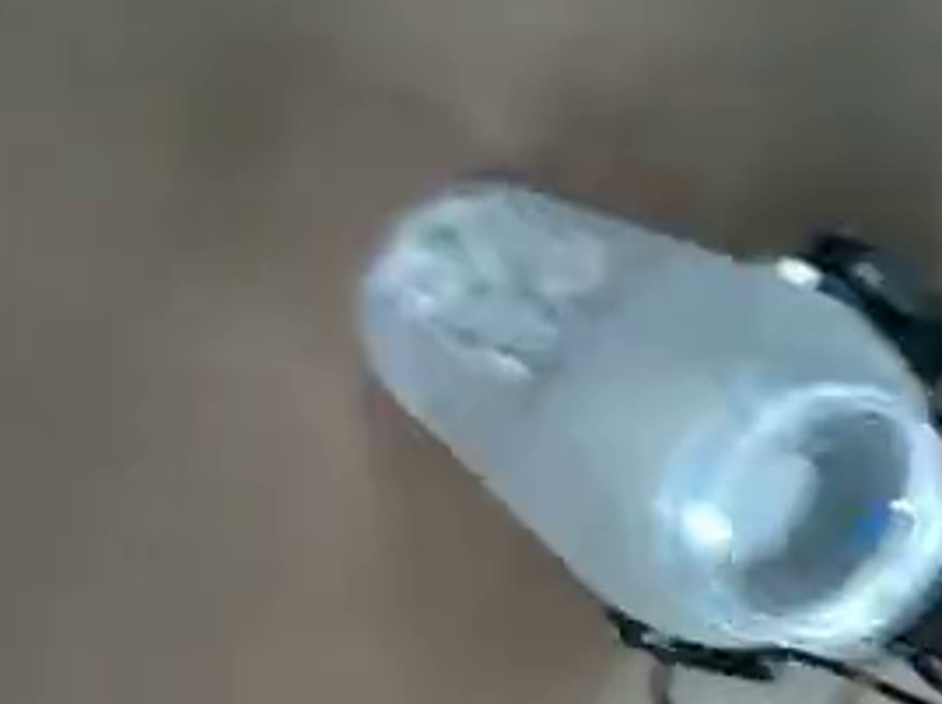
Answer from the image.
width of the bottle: 9 cm
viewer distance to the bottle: 30 cm
